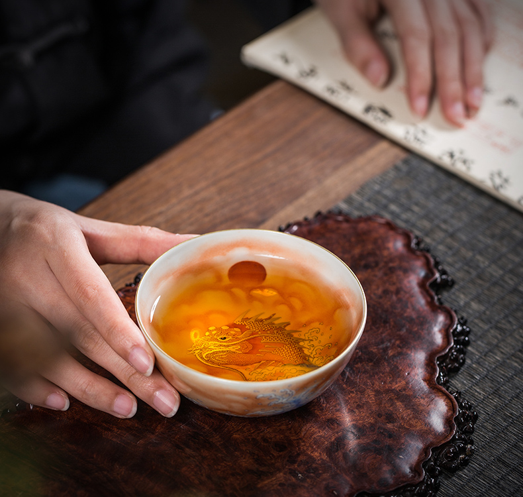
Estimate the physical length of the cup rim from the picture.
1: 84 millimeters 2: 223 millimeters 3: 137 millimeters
1: 84 millimeters

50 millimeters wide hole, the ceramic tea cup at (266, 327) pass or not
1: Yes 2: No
2: No

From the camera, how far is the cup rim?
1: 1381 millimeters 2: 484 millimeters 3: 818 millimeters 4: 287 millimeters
4: 287 millimeters

